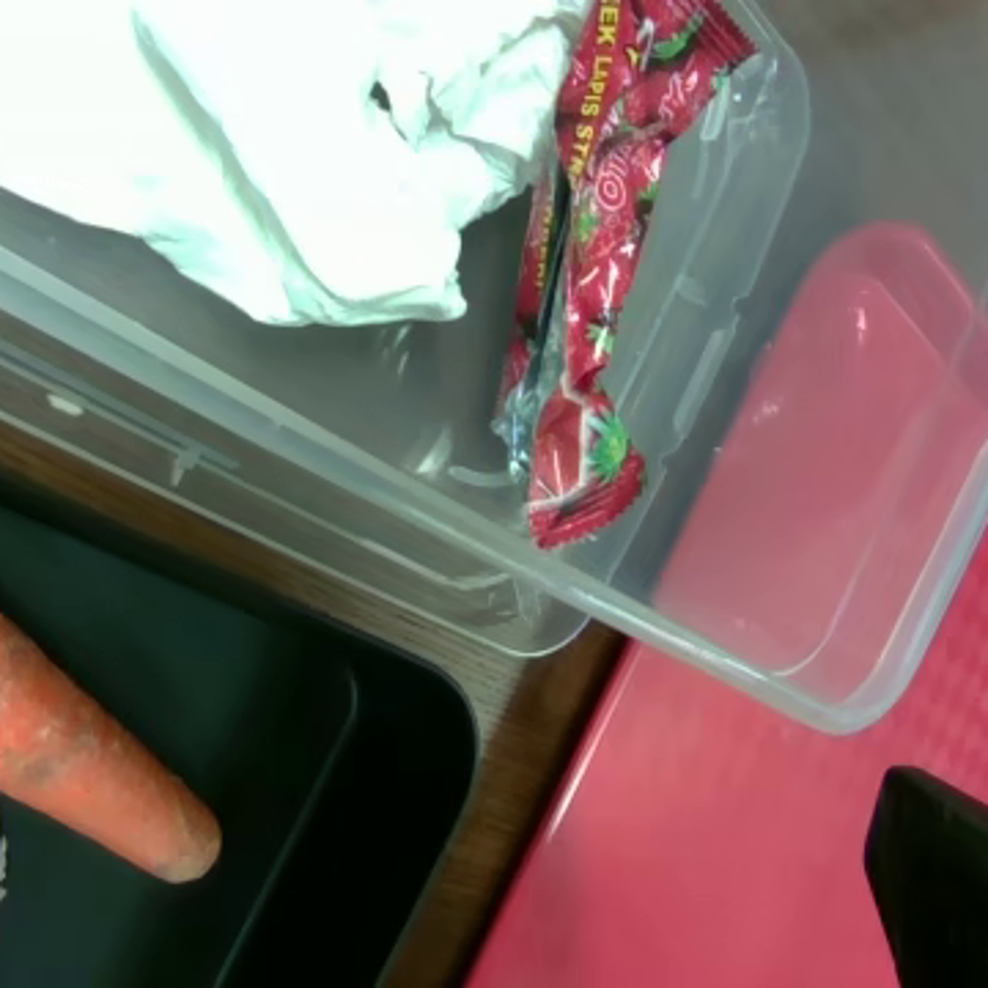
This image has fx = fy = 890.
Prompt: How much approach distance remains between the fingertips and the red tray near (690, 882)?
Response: 0.141 meters

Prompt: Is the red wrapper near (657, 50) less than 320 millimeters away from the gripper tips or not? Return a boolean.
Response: true

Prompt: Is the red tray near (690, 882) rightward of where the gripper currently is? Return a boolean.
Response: true

